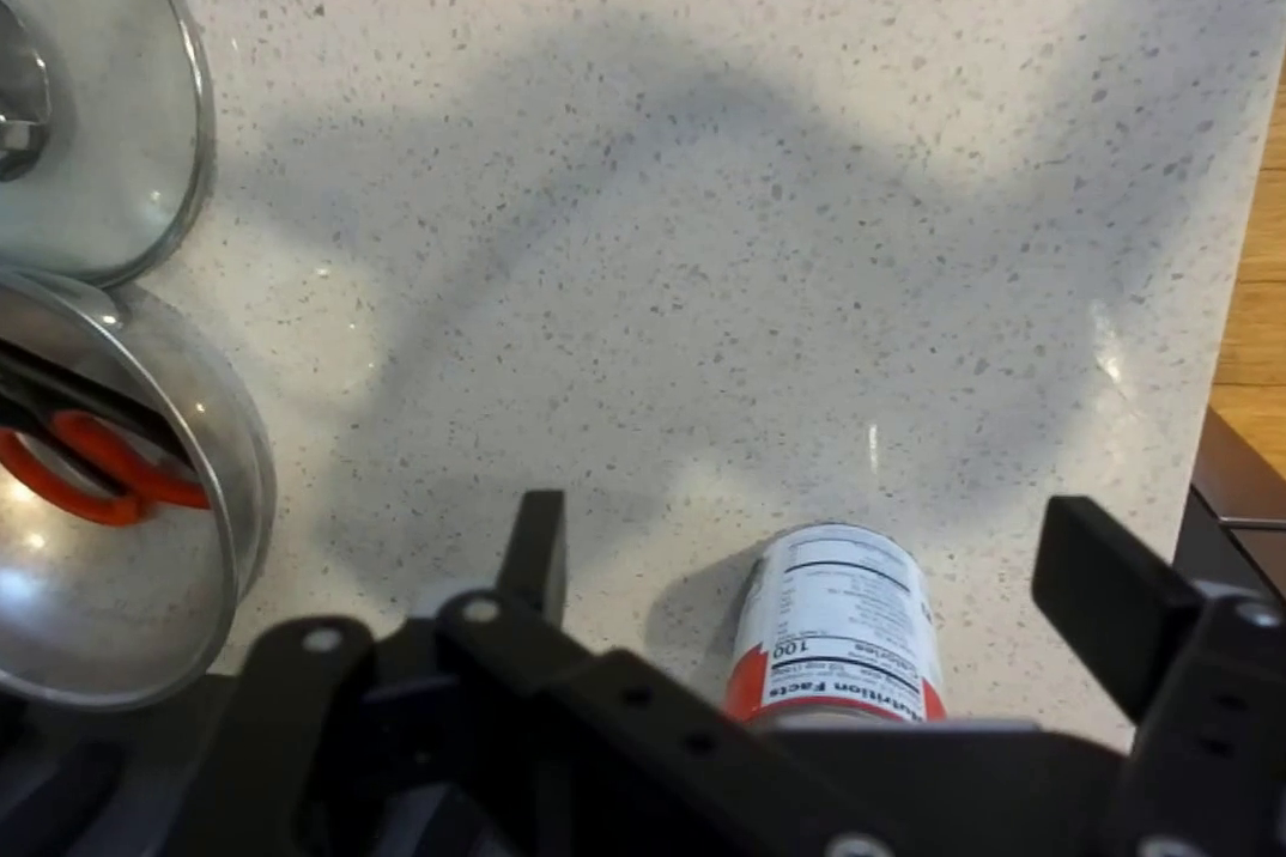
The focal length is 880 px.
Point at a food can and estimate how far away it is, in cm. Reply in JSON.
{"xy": [837, 618], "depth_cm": 29.0}
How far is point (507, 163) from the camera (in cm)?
32.2
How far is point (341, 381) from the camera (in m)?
0.373
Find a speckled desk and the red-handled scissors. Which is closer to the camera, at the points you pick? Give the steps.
Speckled desk: at (628, 354), depth ≈ 34.1 cm
Red-handled scissors: at (119, 463), depth ≈ 38.5 cm
Depths: 34.1 < 38.5
Answer: speckled desk
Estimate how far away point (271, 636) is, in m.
0.108
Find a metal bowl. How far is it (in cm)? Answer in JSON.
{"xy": [5, 606], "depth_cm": 42.4}
